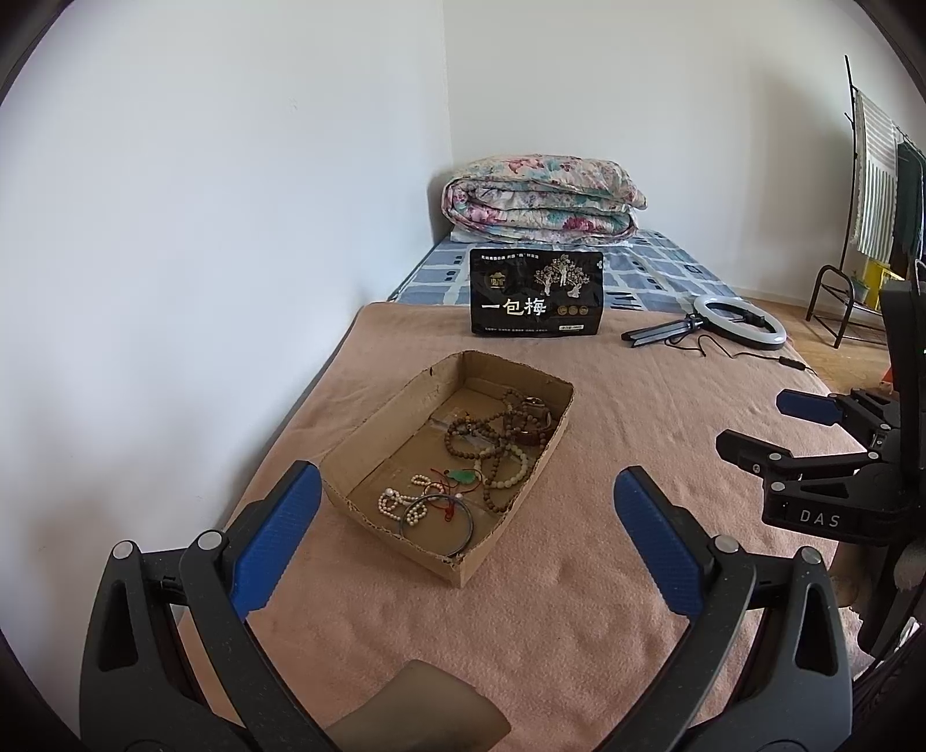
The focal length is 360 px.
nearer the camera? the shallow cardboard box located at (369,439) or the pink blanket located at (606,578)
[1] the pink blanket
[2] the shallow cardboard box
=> 1
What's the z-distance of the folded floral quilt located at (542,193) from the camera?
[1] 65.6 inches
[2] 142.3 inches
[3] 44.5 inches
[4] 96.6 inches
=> 3
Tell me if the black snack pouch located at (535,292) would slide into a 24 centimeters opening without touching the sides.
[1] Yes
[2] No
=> 1
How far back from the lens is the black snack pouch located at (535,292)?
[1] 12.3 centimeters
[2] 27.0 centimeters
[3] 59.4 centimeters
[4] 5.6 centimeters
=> 3
